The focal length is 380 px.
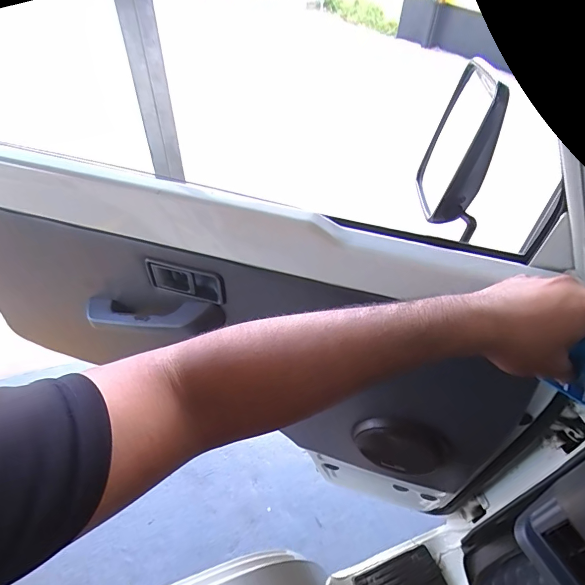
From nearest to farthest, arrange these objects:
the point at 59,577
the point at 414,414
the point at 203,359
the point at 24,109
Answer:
the point at 203,359 → the point at 24,109 → the point at 414,414 → the point at 59,577

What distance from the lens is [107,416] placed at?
21.5 cm

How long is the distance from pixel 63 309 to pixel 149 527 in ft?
3.707

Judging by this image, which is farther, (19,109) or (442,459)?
(442,459)

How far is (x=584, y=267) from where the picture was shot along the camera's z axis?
0.408 meters

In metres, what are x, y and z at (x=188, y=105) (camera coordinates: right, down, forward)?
(-0.092, -0.165, 0.332)

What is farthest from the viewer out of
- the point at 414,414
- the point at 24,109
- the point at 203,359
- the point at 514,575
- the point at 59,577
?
the point at 59,577

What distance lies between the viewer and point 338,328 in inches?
11.43

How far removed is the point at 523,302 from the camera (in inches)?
11.84

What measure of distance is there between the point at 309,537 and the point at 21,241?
140.4cm

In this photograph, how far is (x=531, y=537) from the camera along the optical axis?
367mm

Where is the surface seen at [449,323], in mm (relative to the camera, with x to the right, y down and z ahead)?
(119, 24, 286)

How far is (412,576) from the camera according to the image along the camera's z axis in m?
0.844

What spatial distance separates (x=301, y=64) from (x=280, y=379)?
13.55 inches

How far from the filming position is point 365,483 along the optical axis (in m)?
0.890

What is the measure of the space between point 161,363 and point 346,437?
611 mm

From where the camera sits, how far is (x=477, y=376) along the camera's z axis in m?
0.587

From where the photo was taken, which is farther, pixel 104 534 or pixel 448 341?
pixel 104 534

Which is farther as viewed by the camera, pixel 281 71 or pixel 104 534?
pixel 104 534

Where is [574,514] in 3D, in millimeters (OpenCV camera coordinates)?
(222, 175, 296)

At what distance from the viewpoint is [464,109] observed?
1.764 ft

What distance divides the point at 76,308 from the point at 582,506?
0.736 metres

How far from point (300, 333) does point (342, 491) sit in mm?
1520
